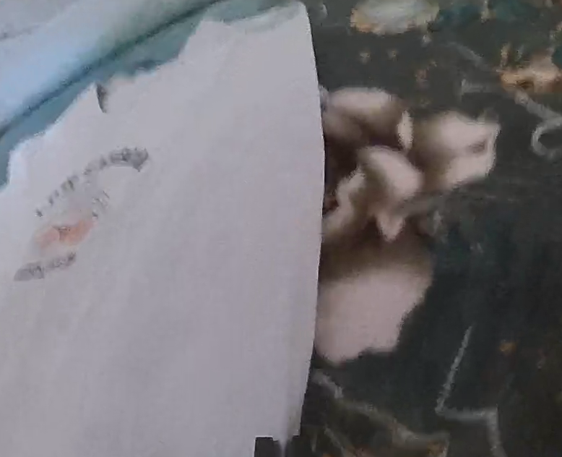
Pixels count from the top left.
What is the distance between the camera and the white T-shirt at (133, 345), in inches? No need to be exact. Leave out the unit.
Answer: 7
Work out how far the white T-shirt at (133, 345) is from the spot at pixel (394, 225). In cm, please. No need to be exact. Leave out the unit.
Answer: 13
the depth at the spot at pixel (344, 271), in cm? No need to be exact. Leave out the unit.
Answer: 17
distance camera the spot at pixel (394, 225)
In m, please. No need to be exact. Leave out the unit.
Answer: 0.17
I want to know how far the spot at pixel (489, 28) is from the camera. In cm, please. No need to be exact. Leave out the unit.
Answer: 24
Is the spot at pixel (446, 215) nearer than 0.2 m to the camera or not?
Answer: yep
